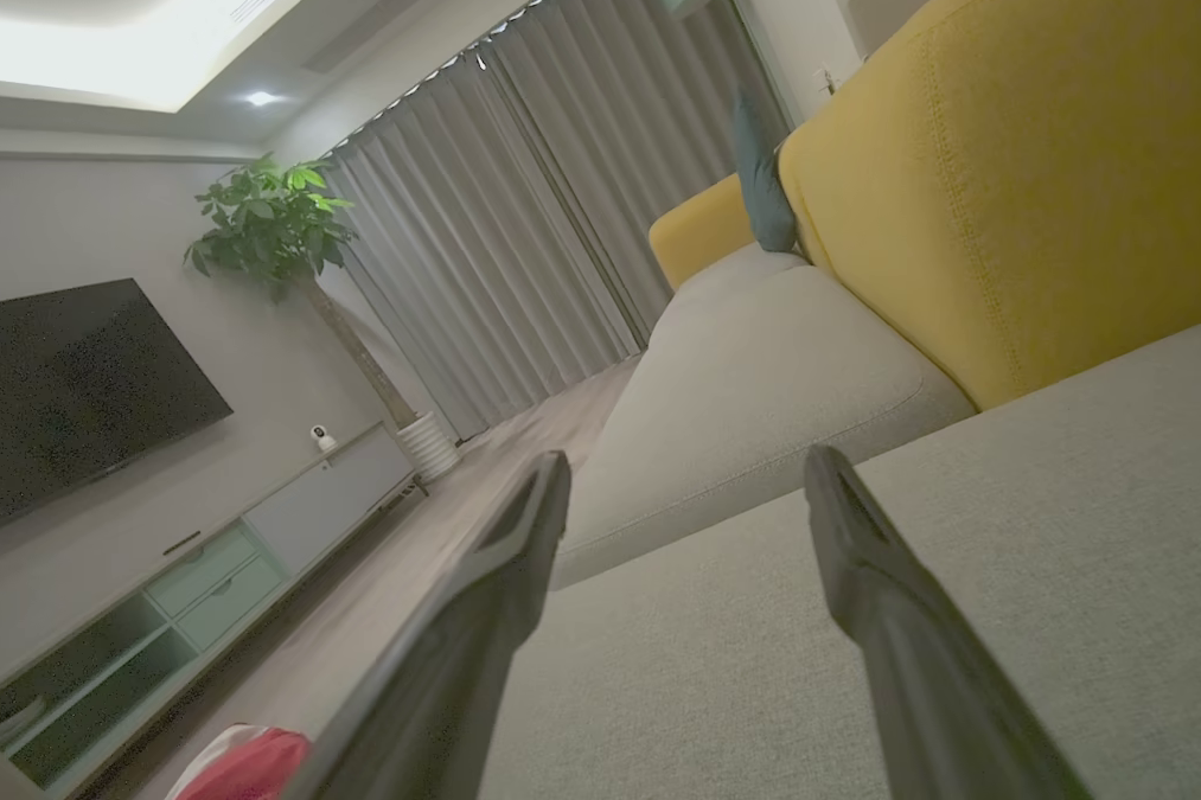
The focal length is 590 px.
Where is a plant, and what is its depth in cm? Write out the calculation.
Pixel: (278, 221)
Edge pixels: (200, 195), (340, 249)
Apparent span = √((340 - 200)² + (249 - 195)²) = 150 px
Actual span ≈ 75.4 cm
Depth = focal length × actual span / apparent span = 590 × 75.4 / 150 = 296.6 cm
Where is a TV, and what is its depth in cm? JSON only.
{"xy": [40, 397], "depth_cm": 199.0}
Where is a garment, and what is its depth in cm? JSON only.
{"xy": [254, 763], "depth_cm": 39.0}
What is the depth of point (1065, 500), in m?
0.314
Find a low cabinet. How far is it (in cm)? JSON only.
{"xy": [159, 610], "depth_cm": 185.6}
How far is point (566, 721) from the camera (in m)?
0.361
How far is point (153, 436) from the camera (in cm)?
229.4
